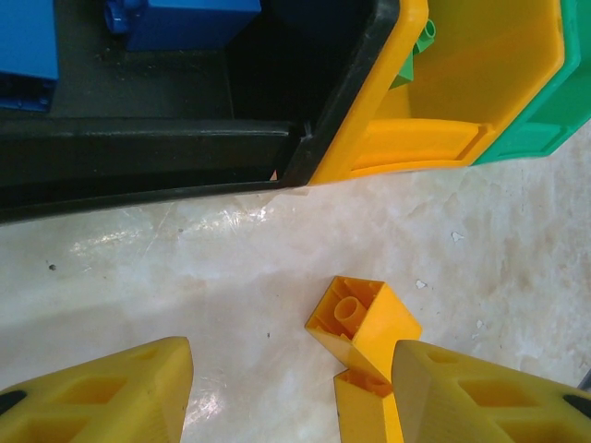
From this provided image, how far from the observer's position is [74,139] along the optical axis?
8.1cm

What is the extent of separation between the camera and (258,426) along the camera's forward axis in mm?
157

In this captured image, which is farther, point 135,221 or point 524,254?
point 524,254

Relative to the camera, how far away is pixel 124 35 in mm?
121

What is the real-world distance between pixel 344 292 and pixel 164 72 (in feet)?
0.408

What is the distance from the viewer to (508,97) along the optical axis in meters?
0.178

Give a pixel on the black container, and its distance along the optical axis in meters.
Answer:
[147, 157], 0.095 meters

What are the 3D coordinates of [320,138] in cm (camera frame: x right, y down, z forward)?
(1.0, -2.8, 11.8)

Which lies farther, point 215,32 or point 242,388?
point 242,388

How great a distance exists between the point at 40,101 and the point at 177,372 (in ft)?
0.281

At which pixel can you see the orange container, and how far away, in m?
[462,83], 0.194 m

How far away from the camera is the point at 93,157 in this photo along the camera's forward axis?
0.087 meters

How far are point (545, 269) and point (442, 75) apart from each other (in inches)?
9.94

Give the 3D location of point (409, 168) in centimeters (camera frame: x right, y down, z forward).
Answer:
(5.7, -2.7, 17.1)

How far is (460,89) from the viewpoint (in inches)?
7.69

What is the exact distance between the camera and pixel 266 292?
161 mm

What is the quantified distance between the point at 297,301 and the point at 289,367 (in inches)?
1.21

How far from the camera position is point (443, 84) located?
20.2 centimetres

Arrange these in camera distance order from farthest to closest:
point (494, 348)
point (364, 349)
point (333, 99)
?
1. point (494, 348)
2. point (364, 349)
3. point (333, 99)
